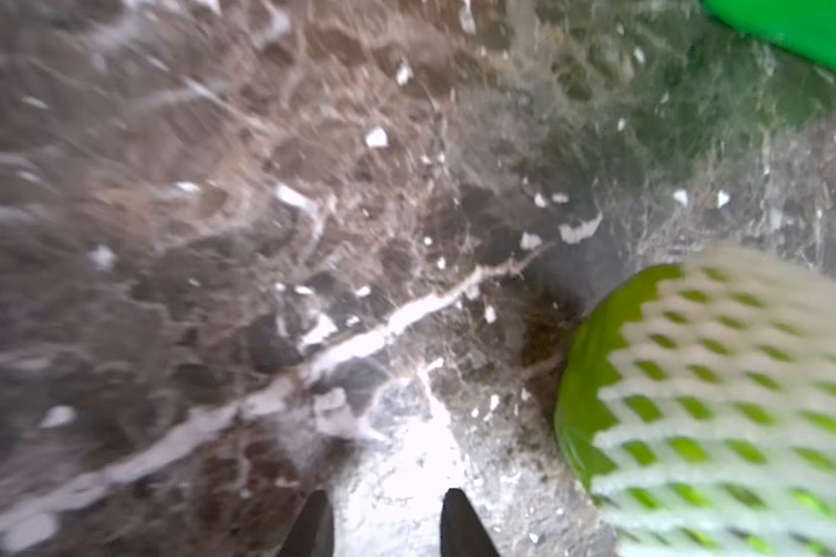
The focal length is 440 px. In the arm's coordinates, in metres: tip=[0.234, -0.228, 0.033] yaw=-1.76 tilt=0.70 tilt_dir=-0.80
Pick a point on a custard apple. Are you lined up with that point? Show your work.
Custard apple: at (587, 385)
Where the gripper would land if lowered vertically: (350, 479)
Error right in the image ≈ 0.058 m
Error up in the image ≈ 0.022 m
Image right, in the arm's axes = (cos(yaw), sin(yaw)) = (cos(-1.76), sin(-1.76)) = (-0.188, -0.982)
Image up, in the arm's axes = (-sin(yaw), cos(yaw)) = (0.982, -0.188)
Move = error right × image right + error up × image up = 0.058 × (-0.188, -0.982) + 0.022 × (0.982, -0.188) = (0.011, -0.061) m
New position = tip + move = (0.234, -0.228) + (0.011, -0.061) = (0.245, -0.289) m
Length of the move = √(0.011² + (-0.061)²) = 0.062 m
Lined up (within 0.02 m)? 0.062 ≥ 0.02, so no
